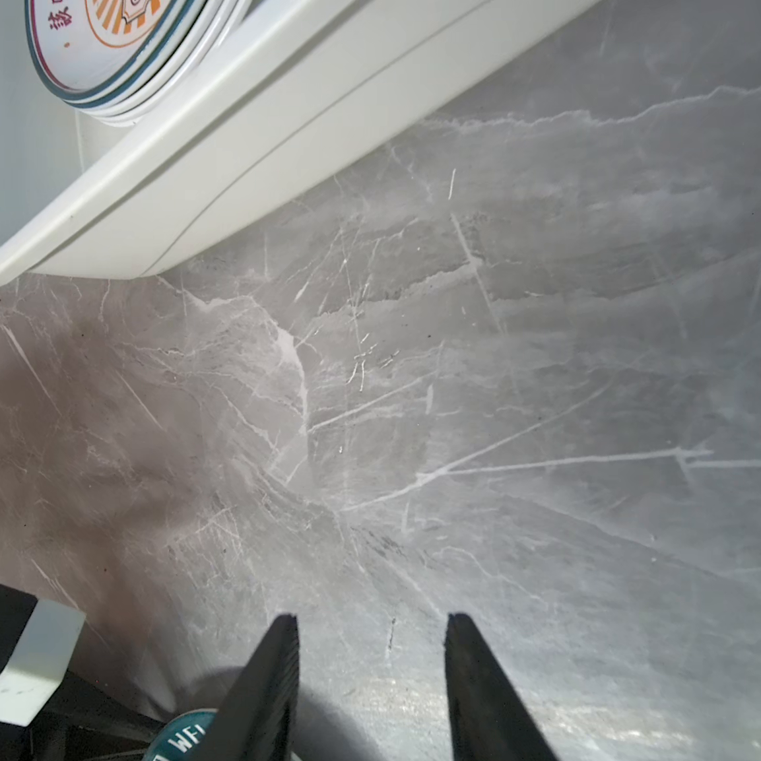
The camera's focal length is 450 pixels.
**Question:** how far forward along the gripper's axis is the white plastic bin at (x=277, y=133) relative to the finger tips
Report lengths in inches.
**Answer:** 4.5 inches.

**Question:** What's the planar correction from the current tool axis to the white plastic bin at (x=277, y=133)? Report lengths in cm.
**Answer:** 3.0 centimeters to the left / 9.1 centimeters up.

